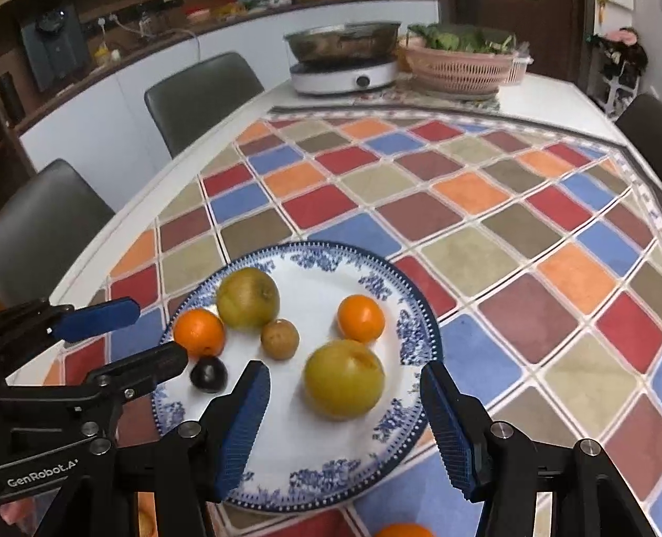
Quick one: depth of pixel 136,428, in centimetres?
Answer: 20.1 centimetres.
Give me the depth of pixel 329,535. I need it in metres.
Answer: 0.140 metres.
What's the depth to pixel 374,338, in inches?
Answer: 8.4 inches.
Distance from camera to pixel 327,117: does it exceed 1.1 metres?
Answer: No.
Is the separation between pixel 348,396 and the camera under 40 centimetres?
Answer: Yes.
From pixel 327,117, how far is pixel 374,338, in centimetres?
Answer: 46.1 centimetres.
